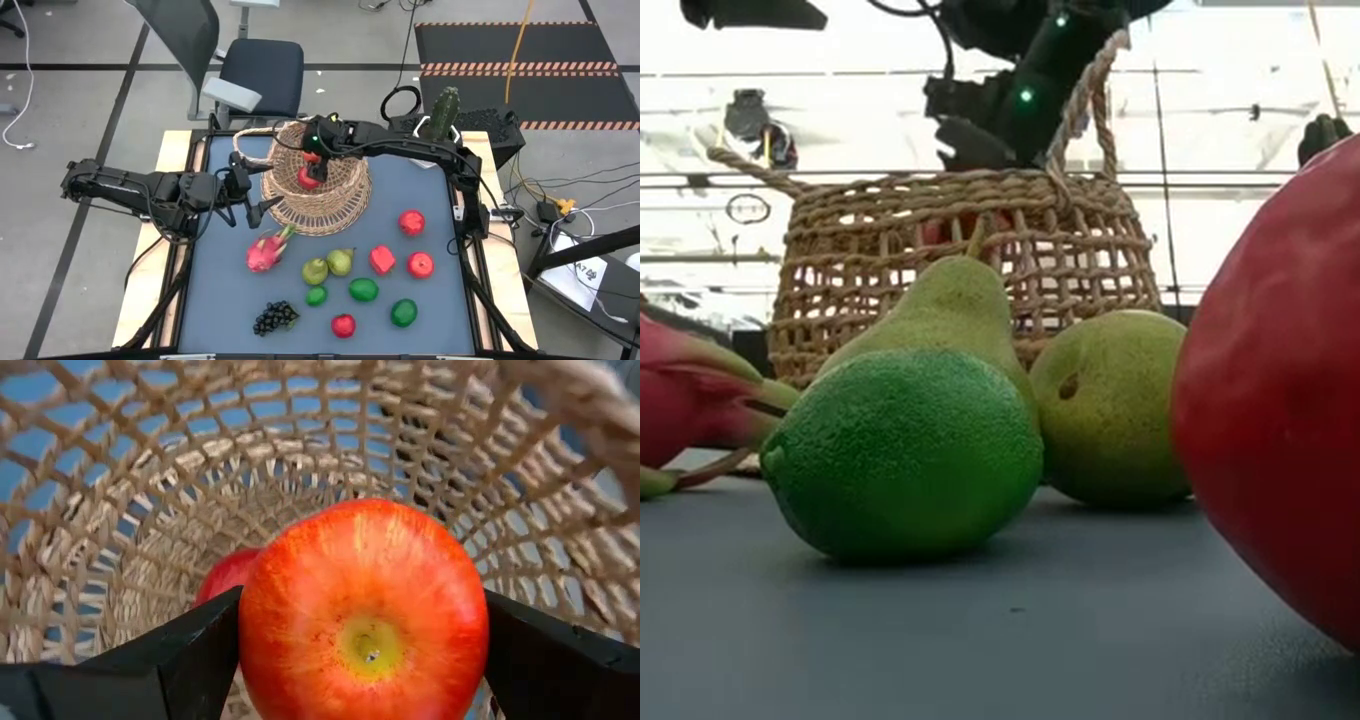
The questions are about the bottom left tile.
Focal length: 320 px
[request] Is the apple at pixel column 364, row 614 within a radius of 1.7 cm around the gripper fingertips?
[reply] No
